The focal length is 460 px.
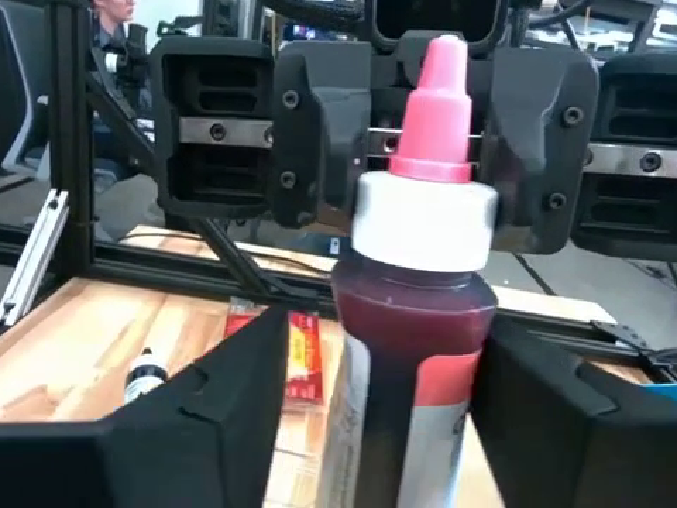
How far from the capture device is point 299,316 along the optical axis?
0.540 metres

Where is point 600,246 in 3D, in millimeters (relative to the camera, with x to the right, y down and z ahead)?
(85, -3, 148)

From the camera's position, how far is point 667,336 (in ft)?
8.665

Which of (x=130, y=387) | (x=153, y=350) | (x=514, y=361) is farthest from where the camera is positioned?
(x=153, y=350)

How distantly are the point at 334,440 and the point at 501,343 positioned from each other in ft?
0.120

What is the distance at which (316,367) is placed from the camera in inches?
18.17

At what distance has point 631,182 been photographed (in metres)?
0.149

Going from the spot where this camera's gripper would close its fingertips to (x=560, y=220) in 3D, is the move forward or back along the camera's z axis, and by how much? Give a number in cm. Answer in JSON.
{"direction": "forward", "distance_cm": 2.5}

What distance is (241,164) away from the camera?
16.8 centimetres

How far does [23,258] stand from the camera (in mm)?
473

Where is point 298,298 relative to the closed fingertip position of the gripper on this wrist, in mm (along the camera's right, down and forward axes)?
(-59, 36, 448)

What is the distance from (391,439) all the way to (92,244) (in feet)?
1.819

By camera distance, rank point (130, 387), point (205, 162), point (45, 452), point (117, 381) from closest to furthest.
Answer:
point (45, 452), point (205, 162), point (130, 387), point (117, 381)

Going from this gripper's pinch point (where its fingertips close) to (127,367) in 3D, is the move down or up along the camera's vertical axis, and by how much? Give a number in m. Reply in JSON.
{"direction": "down", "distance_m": 0.088}

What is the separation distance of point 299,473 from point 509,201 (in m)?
0.332

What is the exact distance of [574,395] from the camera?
0.207 ft

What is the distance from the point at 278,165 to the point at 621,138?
11.0 cm

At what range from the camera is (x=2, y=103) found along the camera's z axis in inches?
111.17

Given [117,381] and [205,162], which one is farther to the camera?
[117,381]

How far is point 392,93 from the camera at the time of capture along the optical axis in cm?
14.9

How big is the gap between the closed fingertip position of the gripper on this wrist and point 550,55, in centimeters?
8.7

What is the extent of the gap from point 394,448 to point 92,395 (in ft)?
1.246

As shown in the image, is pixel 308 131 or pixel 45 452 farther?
pixel 308 131

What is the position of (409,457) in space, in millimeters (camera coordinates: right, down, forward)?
(13, 36, 81)

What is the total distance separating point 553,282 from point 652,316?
601 mm

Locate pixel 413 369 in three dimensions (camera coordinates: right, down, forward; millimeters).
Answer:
(13, 19, 77)

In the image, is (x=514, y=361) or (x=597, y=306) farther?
(x=597, y=306)
